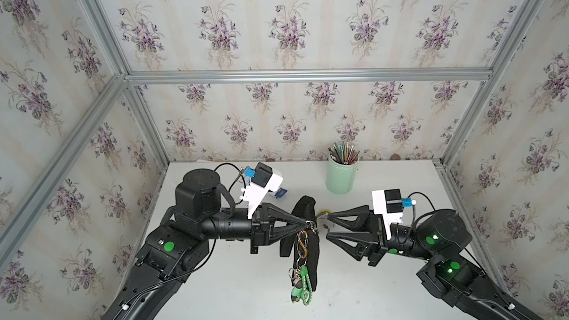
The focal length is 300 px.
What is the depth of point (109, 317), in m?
0.402
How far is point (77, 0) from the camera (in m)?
0.771
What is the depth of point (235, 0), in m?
0.826
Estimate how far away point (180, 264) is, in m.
0.440
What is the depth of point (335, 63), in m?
0.973
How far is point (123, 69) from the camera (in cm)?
92.7
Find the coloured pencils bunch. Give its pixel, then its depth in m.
(345, 154), 1.073 m
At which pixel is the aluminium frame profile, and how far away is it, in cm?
(410, 72), 96.4 cm
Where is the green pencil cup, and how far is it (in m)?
(340, 180), 1.118 m
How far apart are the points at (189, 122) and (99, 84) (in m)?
0.324
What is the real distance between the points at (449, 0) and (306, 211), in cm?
72.1
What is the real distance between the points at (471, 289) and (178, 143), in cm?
111.6
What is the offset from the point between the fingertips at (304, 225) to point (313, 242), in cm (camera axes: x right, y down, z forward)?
1.9, 3.5, 1.4
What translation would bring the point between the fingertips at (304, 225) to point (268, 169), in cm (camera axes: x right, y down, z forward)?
-6.2, -10.1, -5.8
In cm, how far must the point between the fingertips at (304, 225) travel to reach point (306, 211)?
17.1
